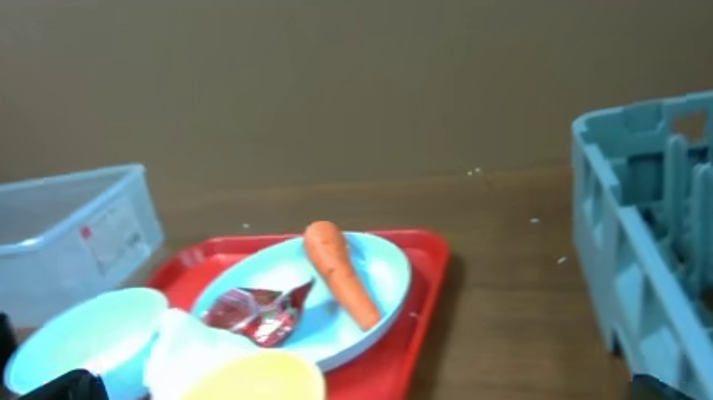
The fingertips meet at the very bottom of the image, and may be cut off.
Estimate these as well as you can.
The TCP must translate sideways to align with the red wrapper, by 8.1 cm to the left.
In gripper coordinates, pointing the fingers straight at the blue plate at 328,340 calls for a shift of 2.5 cm to the left and 19.3 cm down.
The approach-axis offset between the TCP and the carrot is 34.3 cm.
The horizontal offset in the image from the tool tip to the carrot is 3.2 cm to the left.
